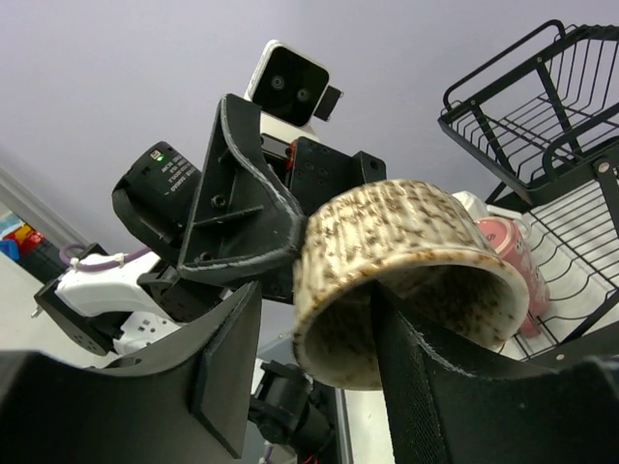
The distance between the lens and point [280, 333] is eight hundred thirty-six millimetres.
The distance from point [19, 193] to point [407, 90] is six hundred ninety-eight millimetres.
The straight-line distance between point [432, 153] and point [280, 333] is four hundred eighty-eight millimetres.
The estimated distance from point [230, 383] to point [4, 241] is three thousand forty-seven millimetres.
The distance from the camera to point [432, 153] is six hundred fifty-nine millimetres.
